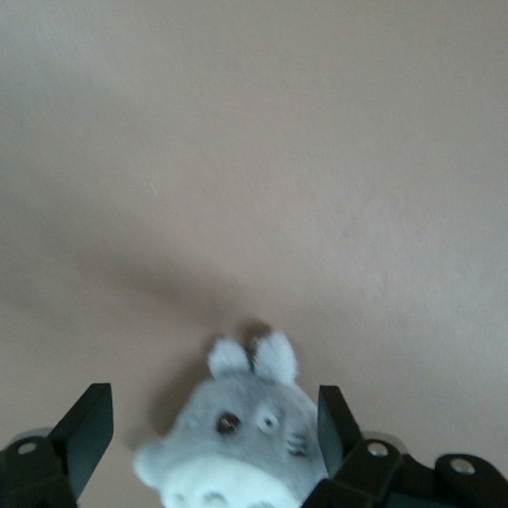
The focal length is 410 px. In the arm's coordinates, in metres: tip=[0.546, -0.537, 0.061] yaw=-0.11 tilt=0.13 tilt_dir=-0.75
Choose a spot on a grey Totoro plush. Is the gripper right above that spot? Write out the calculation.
Grey Totoro plush: at (234, 445)
Where the gripper would land: (210, 360)
Gap right in the picture ≈ 0.008 m
Gap up in the picture ≈ -0.018 m
Picture right, in the arm's axes = (cos(yaw), sin(yaw)) = (cos(-0.11), sin(-0.11)) = (0.994, -0.110)
Picture up, in the arm's axes = (-sin(yaw), cos(yaw)) = (0.110, 0.994)
Move = gap right * picture right + gap up * picture up = 0.008 * (0.994, -0.110) + (-0.018) * (0.110, 0.994) = (0.006, -0.019) m
New position = tip + move = (0.546, -0.537) + (0.006, -0.019) = (0.552, -0.556) m
Distance to move = sqrt(0.006^2 + (-0.019)^2) = 0.01992 m
Lined up (within 0.02 m)? 0.01992 < 0.02, so yes
